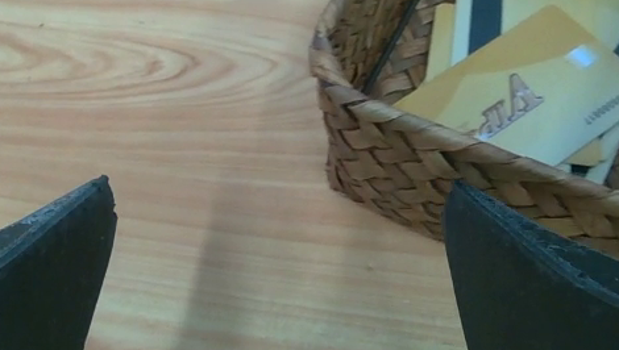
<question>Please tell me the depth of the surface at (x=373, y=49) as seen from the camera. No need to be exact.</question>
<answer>0.21 m</answer>
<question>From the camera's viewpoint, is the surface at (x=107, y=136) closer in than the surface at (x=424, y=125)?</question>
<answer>no</answer>
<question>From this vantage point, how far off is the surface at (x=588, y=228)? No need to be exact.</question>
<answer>0.14 m</answer>
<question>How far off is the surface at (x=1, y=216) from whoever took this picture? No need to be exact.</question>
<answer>0.23 m</answer>
